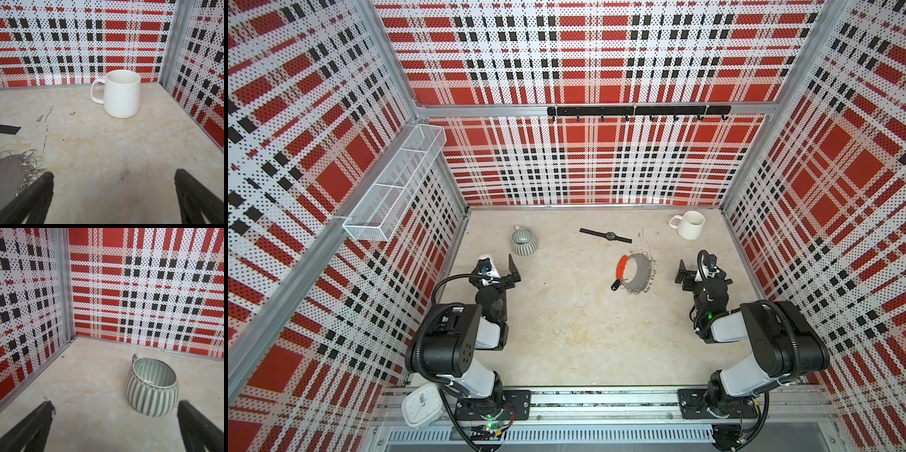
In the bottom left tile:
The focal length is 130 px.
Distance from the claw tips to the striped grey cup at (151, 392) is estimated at 5.8 in.
